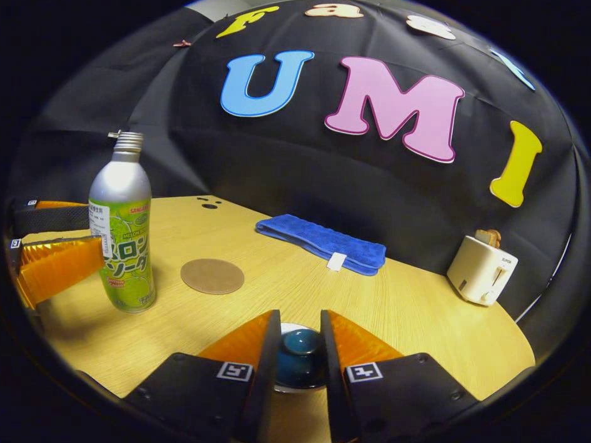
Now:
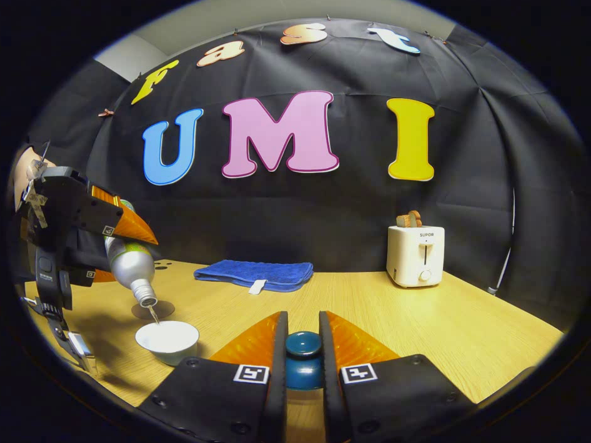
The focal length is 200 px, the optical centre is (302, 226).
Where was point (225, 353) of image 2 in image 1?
on the gripper
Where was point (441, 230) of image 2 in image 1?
[515, 260]
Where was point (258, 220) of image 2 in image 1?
[348, 185]
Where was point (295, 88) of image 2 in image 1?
[426, 69]
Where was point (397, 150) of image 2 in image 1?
[504, 169]
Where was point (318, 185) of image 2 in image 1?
[423, 171]
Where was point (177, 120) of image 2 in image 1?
[278, 56]
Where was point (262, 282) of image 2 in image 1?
[342, 257]
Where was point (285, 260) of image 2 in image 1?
[356, 233]
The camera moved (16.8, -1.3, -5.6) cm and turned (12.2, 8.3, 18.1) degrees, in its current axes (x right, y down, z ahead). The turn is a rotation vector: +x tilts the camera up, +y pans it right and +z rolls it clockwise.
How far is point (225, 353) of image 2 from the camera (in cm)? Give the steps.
Match in image 1: it moves with the camera, so can't triangulate
Depth ≈ 7.8 cm
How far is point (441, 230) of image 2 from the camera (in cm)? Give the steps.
Match in image 1: (515, 260)
Lens distortion: too large to triangulate
Depth ≈ 37.6 cm
